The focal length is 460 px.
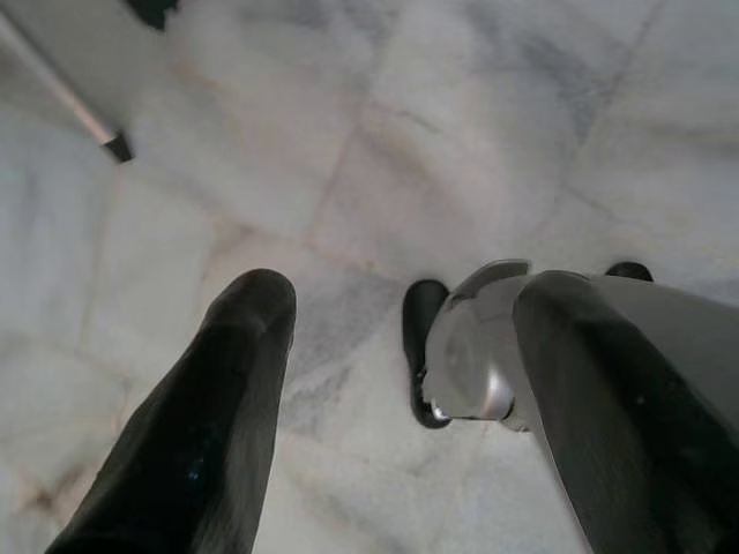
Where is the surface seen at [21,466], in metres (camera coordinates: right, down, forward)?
(-0.486, 0.265, 0.649)

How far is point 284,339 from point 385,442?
56.3 cm

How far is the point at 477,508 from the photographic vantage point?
617 mm

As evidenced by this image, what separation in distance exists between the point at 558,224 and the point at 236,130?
0.42 m

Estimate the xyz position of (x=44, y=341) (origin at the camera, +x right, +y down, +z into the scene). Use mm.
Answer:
(-439, 87, 627)

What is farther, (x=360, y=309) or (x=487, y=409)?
(x=360, y=309)

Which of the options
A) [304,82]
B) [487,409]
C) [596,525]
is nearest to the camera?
[596,525]

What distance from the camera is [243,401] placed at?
0.06 m

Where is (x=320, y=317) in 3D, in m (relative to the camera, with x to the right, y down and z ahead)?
(-0.065, 0.053, 0.608)

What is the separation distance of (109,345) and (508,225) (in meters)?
0.55

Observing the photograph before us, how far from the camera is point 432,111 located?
0.57 m

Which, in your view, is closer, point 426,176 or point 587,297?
point 587,297

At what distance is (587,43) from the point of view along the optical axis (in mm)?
557

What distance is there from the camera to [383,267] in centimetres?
59.8

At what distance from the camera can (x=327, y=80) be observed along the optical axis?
1.880ft

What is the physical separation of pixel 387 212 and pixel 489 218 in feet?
0.42

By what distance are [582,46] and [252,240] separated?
18.33 inches

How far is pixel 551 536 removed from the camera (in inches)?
24.22

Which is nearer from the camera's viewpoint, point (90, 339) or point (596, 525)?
point (596, 525)

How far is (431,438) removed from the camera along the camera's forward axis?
2.009 ft

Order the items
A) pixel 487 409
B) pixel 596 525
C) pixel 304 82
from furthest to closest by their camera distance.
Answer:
pixel 304 82, pixel 487 409, pixel 596 525

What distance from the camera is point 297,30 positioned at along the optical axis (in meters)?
0.57

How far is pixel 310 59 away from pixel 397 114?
0.415ft
